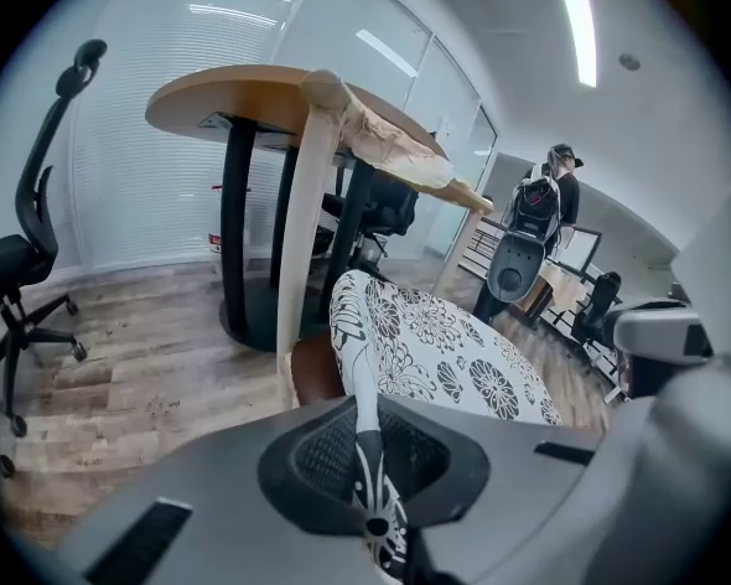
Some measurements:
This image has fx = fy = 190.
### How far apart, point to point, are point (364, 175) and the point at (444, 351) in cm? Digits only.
59.3

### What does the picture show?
A wide-angle view of an office with a round wooden table, black office chairs, a white fabric with dark floral patterns in the foreground, and a person in a cap standing in the background.

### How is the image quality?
Brightly lit, slightly soft, with fisheye distortion

